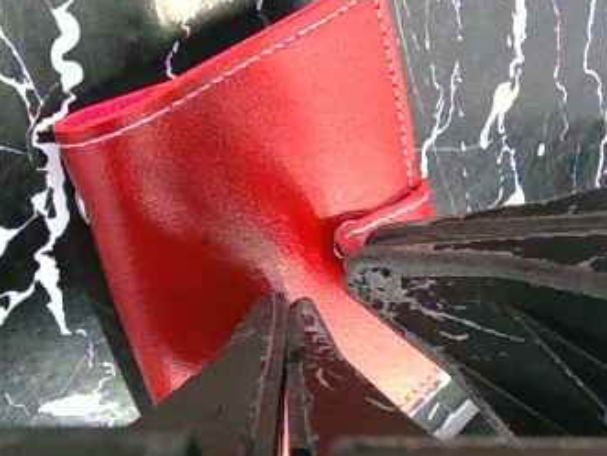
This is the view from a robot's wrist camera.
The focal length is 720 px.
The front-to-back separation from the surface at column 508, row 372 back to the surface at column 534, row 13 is 0.079 meters.
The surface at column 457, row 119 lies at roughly 0.199 meters from the camera.
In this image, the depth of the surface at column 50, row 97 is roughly 0.123 meters.
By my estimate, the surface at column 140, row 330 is 0.135 meters from the camera.
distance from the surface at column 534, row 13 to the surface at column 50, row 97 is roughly 0.148 meters
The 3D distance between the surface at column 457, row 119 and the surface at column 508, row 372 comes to 0.088 meters.
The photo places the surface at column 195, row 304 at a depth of 0.138 meters.
